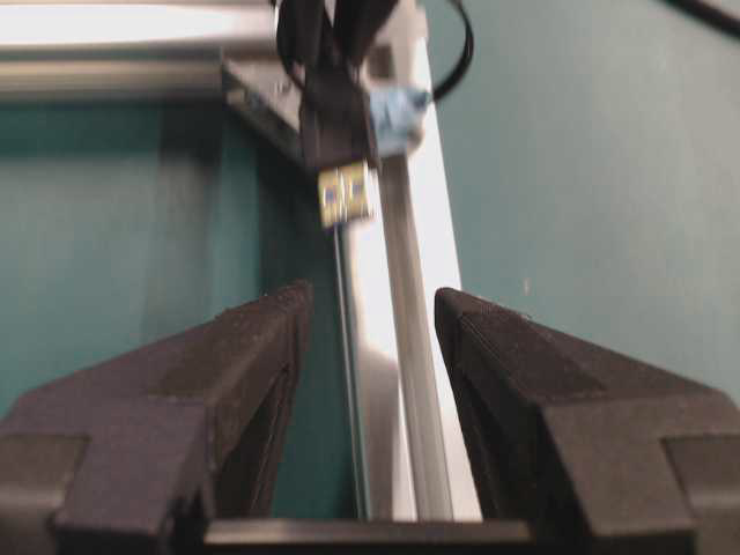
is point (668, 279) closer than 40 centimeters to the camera yes
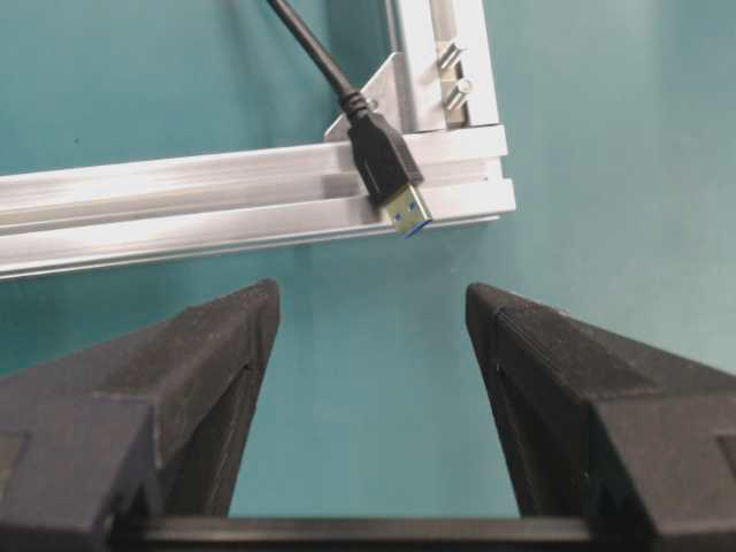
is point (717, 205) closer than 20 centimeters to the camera no
